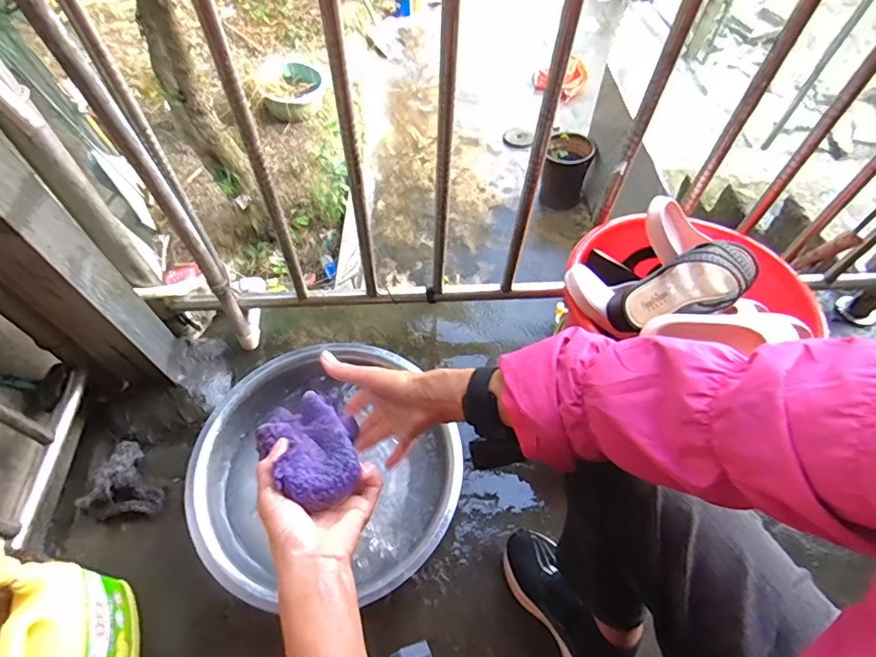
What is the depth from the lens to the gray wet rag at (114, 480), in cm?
80.7
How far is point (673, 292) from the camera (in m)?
0.630
